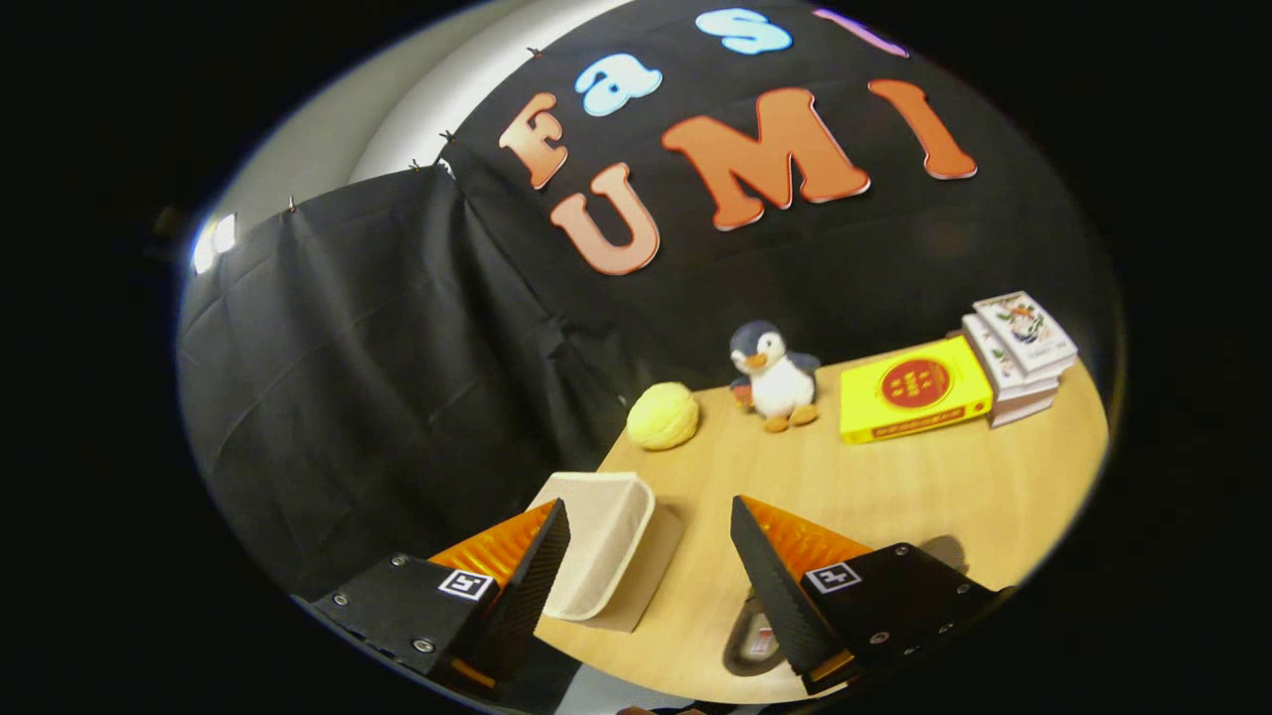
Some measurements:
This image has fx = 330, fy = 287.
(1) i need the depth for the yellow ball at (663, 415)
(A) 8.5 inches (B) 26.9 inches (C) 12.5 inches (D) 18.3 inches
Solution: B
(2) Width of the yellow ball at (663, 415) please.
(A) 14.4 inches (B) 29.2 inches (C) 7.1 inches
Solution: C
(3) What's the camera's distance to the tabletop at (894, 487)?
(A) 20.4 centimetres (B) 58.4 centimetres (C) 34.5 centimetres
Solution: C
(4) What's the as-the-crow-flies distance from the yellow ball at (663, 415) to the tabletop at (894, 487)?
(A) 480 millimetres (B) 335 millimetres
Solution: A
